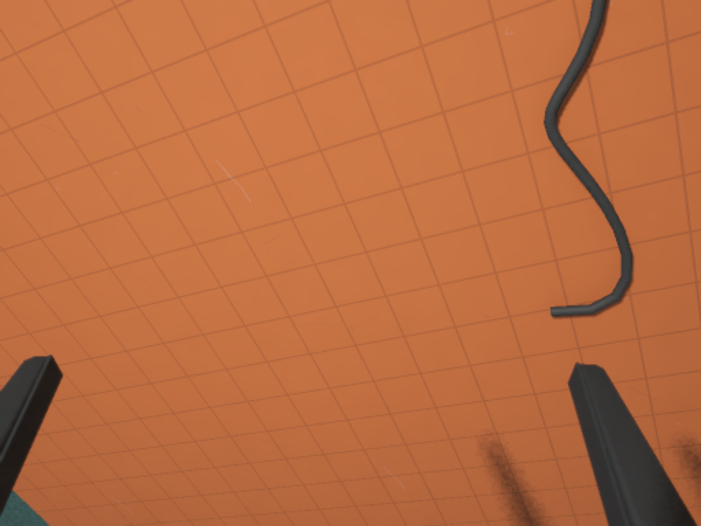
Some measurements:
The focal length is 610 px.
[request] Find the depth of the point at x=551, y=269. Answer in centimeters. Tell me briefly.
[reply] Maybe 33.1 centimeters.
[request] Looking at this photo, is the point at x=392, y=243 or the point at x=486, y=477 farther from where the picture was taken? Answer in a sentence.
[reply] I'd go with the point at x=486, y=477.
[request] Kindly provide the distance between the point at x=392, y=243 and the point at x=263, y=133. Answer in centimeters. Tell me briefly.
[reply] Straight line: 9.1 centimeters.
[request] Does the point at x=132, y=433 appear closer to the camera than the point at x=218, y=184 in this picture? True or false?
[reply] False.
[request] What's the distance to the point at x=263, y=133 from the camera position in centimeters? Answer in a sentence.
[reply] The point at x=263, y=133 sits about 31.3 centimeters away.
